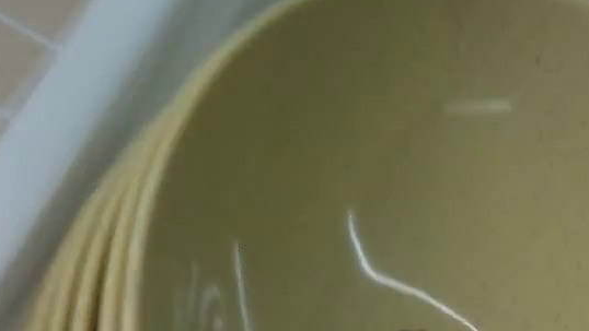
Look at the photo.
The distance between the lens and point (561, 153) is 29 cm.
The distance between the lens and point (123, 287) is 17 cm.
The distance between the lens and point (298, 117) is 24 cm.
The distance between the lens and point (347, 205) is 28 cm.
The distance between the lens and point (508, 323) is 30 cm.
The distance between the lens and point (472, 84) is 27 cm.
